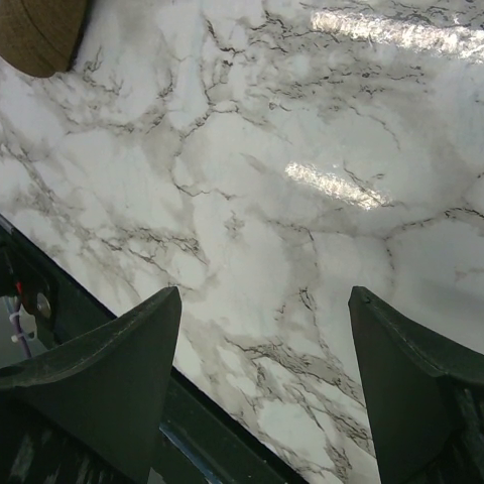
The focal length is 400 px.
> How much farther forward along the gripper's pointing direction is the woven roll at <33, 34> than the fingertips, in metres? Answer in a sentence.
The gripper's remaining advance to be level with the woven roll at <33, 34> is 0.189 metres.
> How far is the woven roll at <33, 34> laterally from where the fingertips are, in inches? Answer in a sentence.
To be in line with the woven roll at <33, 34>, the fingertips should slide 6.0 inches to the left.
